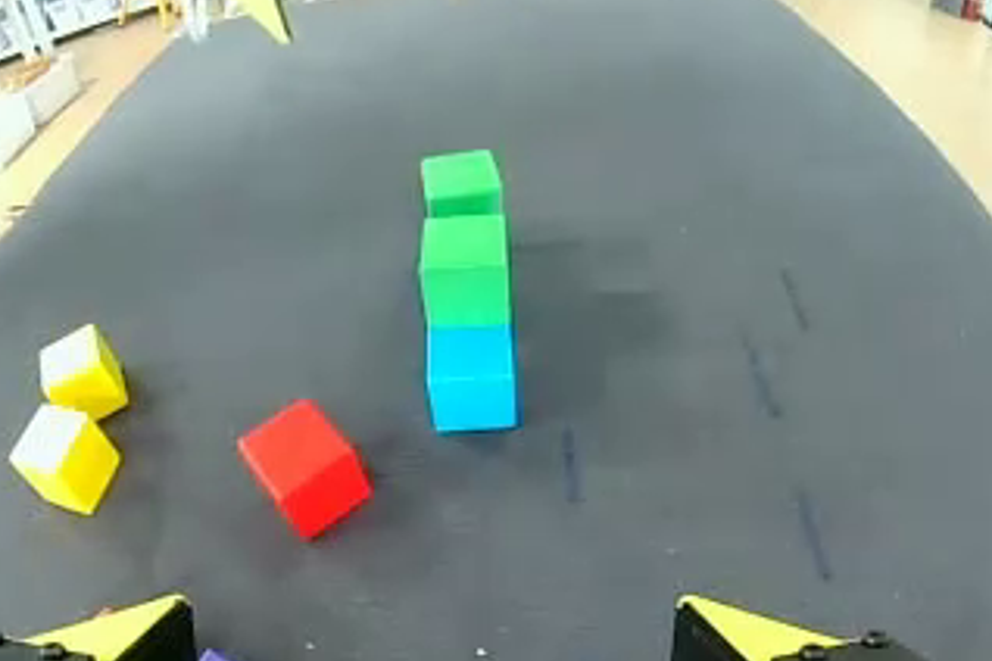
Q: Were the wrist camera rolled upside down about its lens axis, would the red cube seen at (301, 459) show up to the right or left of the end yellow cube seen at (79, 366)?
A: Left
Q: If this image were a map with north pointing up, which of the green cube seen at (469, 282) or the red cube seen at (301, 459) would lie further north?
A: The green cube
Q: Along the camera's left-right direction, which way would the end yellow cube seen at (79, 366) have to move to get closer to the green cube seen at (469, 282): right or left?
A: Right
Q: If you subtract the horizontal image position of the red cube seen at (301, 459) from that of the green cube seen at (469, 282), measured from the left edge, is the result positive?
A: Yes
